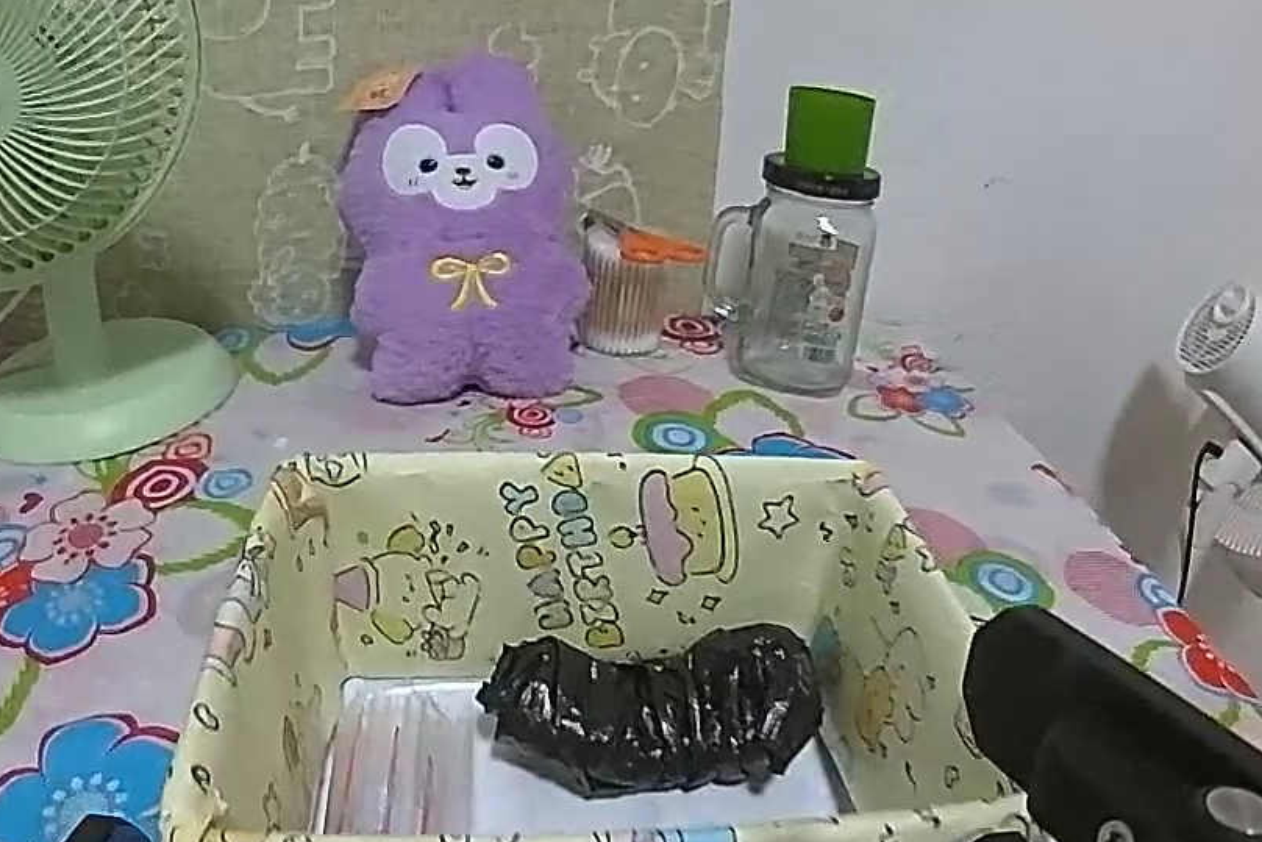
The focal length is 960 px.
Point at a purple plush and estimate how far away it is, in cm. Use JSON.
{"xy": [456, 189], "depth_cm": 51.4}
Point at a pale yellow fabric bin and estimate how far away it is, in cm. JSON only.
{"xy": [378, 563], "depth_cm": 30.5}
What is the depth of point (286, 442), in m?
0.499
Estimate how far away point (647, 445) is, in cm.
50.8
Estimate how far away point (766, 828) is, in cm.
17.8
